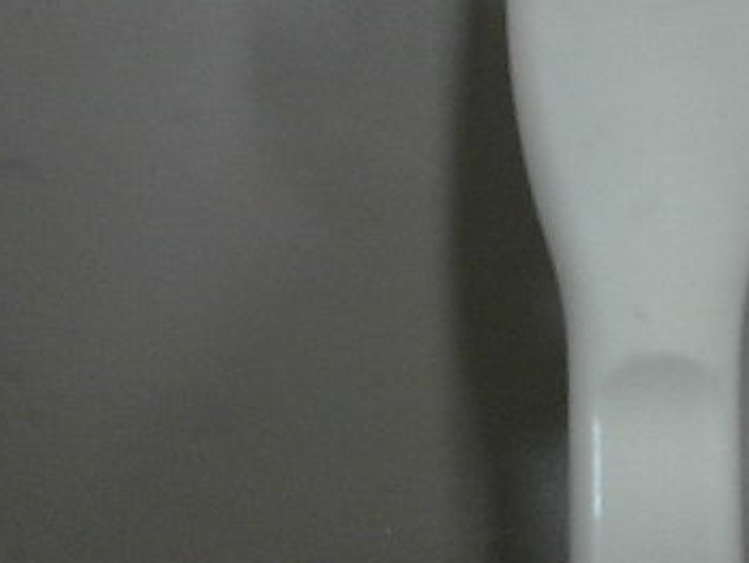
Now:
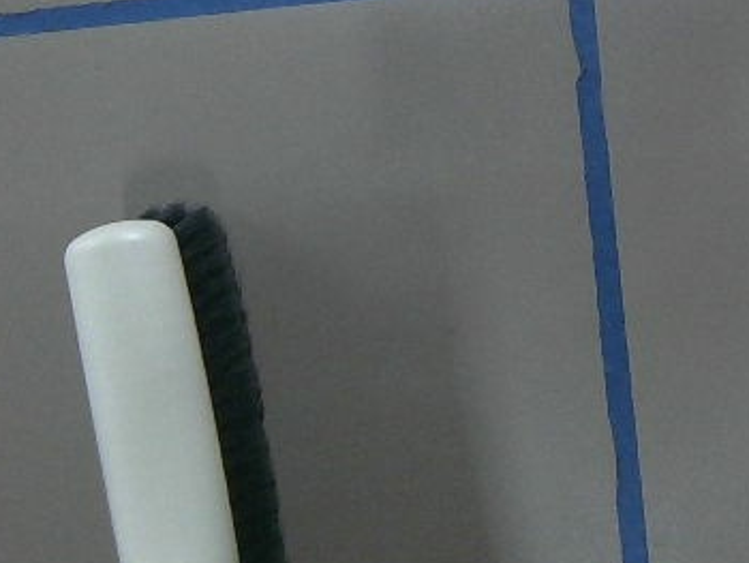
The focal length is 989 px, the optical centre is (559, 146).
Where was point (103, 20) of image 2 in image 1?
out of view
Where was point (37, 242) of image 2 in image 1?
out of view
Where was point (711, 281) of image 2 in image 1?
out of view
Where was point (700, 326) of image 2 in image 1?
out of view
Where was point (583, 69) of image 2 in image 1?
out of view
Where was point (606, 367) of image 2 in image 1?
out of view
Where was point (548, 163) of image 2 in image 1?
out of view
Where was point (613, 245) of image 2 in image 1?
out of view
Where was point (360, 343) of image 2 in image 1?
out of view
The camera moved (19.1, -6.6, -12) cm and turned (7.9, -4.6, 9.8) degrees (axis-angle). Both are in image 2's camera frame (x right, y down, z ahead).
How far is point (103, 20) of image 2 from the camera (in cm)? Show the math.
Same point in image 1: out of view, so can't triangulate
Depth ≈ 39.7 cm
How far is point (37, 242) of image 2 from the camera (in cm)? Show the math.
Same point in image 1: out of view, so can't triangulate
Depth ≈ 39.3 cm
